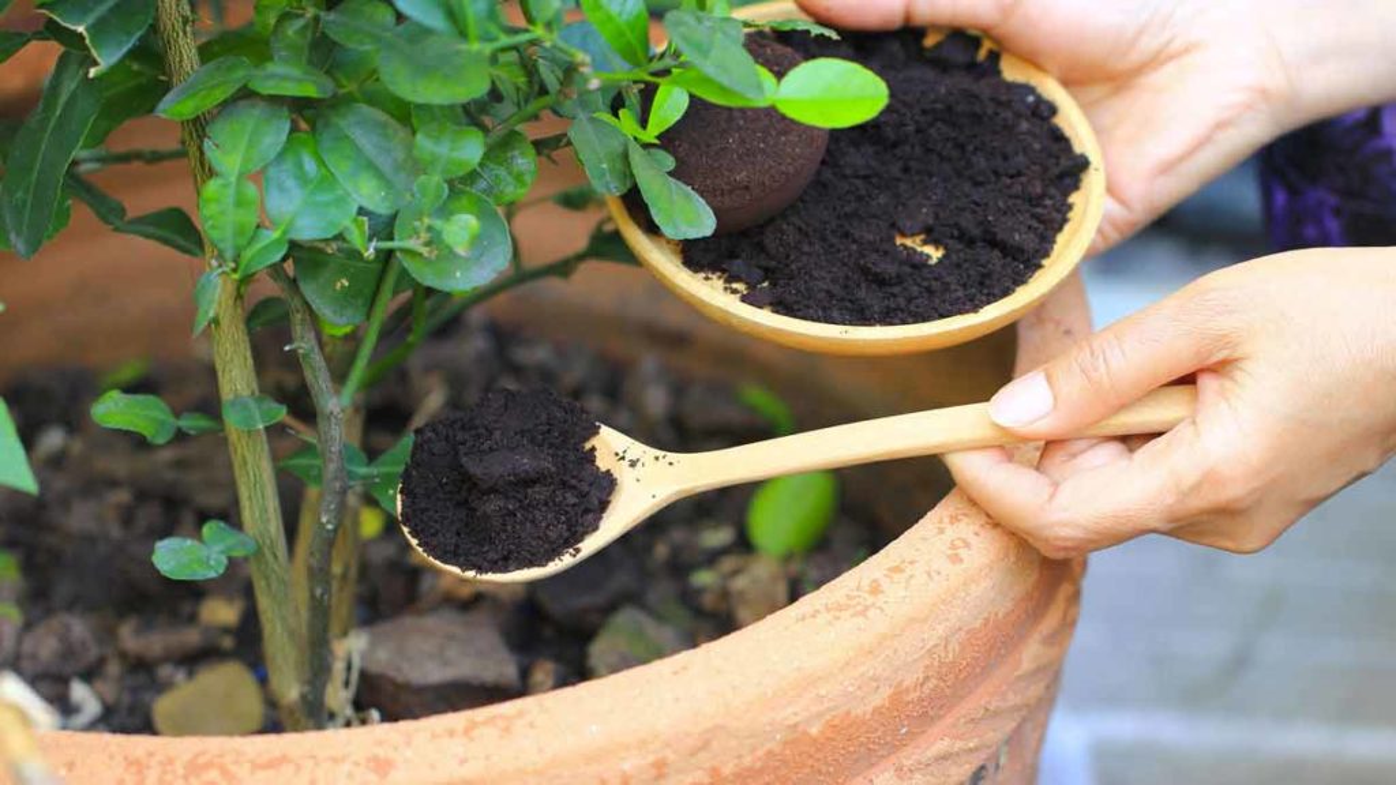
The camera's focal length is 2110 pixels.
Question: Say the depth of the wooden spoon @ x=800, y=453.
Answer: It's roughly 60.3 cm from the lens.

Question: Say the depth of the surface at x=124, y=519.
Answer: It's roughly 78.4 cm from the lens.

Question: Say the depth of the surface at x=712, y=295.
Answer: It's roughly 63.9 cm from the lens.

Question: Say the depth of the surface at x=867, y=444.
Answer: It's roughly 60.1 cm from the lens.

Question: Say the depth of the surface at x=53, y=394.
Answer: It's roughly 82.5 cm from the lens.

